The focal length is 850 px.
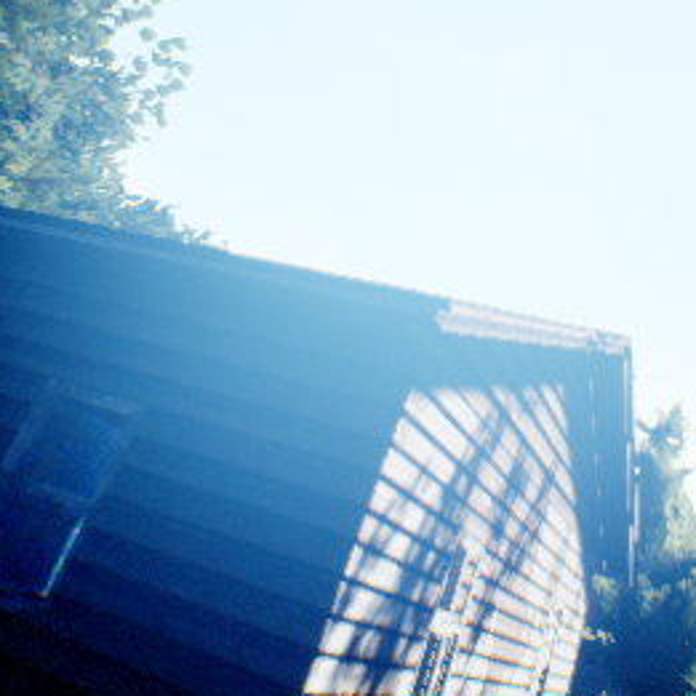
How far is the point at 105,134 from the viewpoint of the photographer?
110 feet

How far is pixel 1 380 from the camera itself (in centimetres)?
806

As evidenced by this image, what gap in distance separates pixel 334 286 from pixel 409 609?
316 cm

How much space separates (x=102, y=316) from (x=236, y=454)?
1936mm

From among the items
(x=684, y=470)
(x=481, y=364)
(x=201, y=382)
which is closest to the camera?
(x=201, y=382)

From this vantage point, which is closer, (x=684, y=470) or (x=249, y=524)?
(x=249, y=524)

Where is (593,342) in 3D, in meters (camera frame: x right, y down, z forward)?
(2.79, -0.07, 9.46)

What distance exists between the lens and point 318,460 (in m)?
6.65

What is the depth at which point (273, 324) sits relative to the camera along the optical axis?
23.7 ft

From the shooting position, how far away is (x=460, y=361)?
24.1 feet

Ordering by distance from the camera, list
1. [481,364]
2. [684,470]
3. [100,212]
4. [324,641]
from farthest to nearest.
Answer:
[684,470] > [100,212] > [481,364] > [324,641]

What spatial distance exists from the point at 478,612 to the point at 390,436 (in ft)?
12.0

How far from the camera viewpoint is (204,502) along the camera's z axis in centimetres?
689

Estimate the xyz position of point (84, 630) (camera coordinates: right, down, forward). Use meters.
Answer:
(-1.73, 1.86, 6.89)

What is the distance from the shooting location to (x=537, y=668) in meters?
13.2

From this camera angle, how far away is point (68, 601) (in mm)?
7025

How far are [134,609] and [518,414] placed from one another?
4199 mm

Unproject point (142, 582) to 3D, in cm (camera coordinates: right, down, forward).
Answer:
(-136, 156, 684)

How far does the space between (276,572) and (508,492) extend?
3697 mm

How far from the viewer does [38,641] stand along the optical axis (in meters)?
7.00

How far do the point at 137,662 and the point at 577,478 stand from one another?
7594 millimetres

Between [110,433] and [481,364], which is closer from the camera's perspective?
[481,364]
